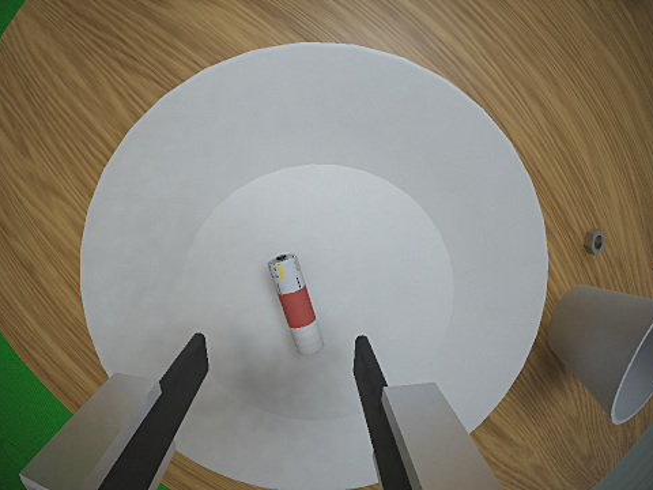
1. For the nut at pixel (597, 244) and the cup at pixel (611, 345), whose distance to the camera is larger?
nut
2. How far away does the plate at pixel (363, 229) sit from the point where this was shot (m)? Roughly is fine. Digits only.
0.15
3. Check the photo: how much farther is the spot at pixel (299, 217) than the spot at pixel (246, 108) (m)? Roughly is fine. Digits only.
0.02
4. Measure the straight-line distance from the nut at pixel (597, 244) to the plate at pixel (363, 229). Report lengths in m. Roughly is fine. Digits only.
0.18
